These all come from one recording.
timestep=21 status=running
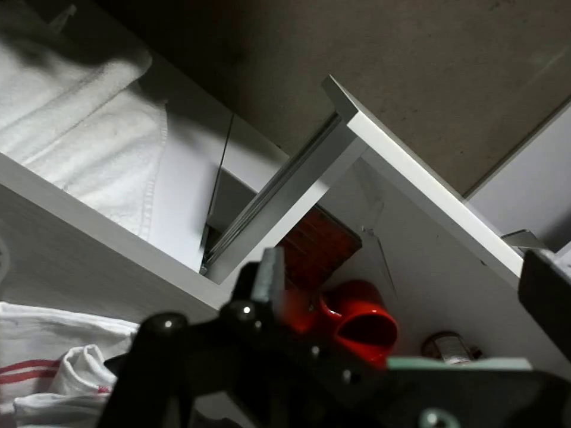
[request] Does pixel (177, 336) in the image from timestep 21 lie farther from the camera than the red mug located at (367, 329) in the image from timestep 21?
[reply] No.
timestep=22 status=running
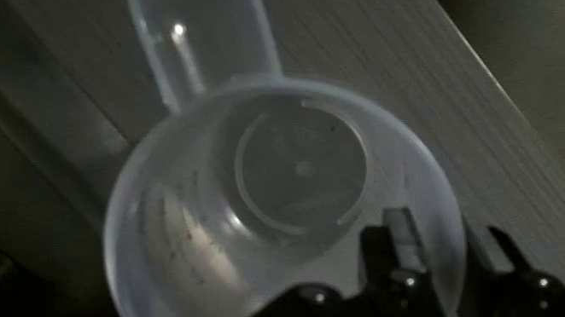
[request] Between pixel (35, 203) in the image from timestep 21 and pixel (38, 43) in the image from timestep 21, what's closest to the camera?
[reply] Pixel (35, 203) in the image from timestep 21 is nearer the lens.
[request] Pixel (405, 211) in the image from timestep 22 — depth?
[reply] 0.163 m or so.
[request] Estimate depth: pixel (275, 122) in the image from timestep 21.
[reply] That's 1.281 m.
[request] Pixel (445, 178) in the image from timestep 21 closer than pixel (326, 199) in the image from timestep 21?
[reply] No.
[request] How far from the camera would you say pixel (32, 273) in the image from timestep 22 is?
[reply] Around 0.448 m.
